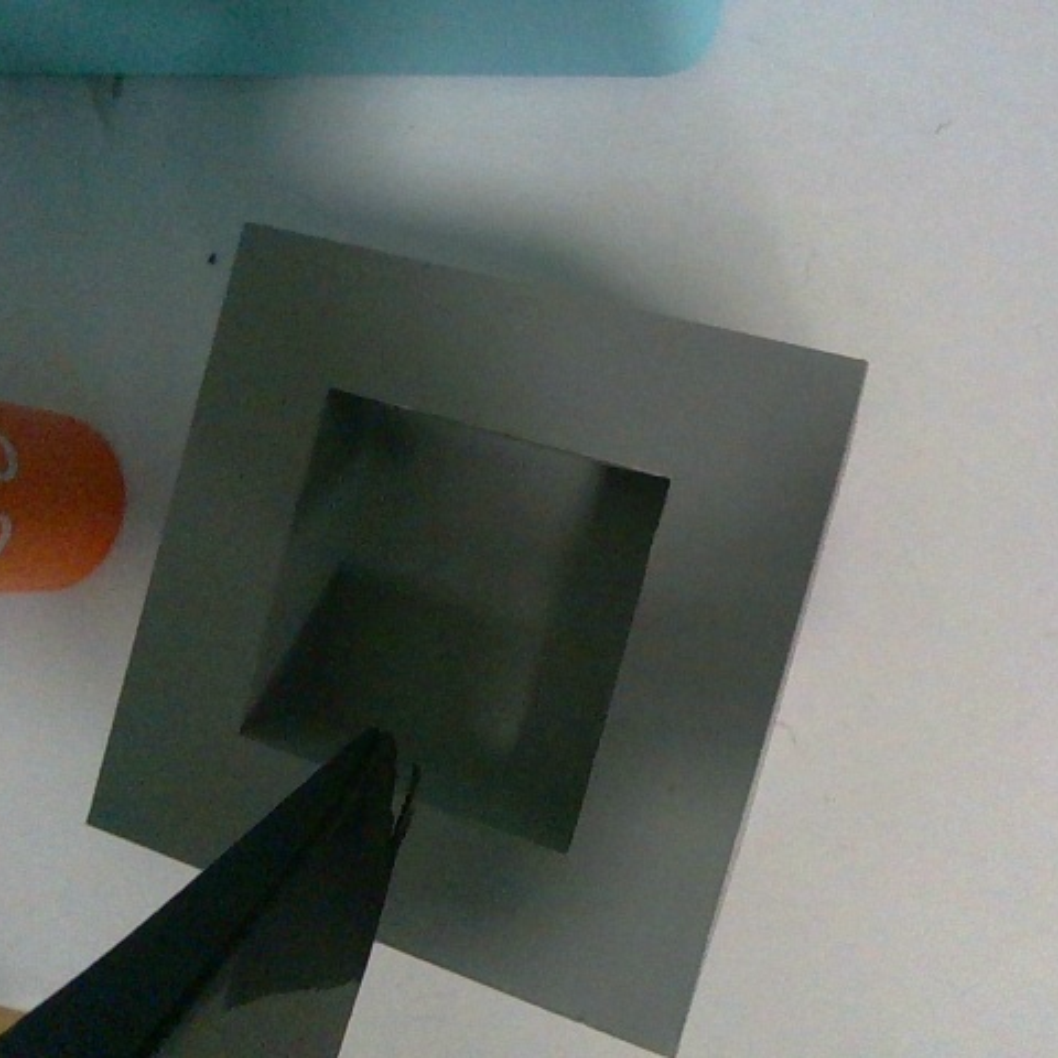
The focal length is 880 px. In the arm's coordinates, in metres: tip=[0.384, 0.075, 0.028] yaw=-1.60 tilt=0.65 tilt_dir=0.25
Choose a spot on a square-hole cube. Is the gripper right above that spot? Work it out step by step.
Square-hole cube: at (492, 640)
Spot straight below the gripper: (722, 728)
Gap right in the picture ≈ -0.036 m
Gap up in the picture ≈ 0.010 m
Picture right, in the arm's axes = (cos(yaw), sin(yaw)) = (cos(-1.60), sin(-1.60)) = (-0.029, -1.000)
Picture up, in the arm's axes = (-sin(yaw), cos(yaw)) = (1.000, -0.029)
Move = gap right * picture right + gap up * picture up = -0.036 * (-0.029, -1.000) + 0.010 * (1.000, -0.029) = (0.011, 0.036) m
New position = tip + move = (0.384, 0.075) + (0.011, 0.036) = (0.395, 0.111) m
Length of the move = sqrt(0.011^2 + 0.036^2) = 0.038 m
Lined up (within 0.02 m)? 0.038 >= 0.02, so no
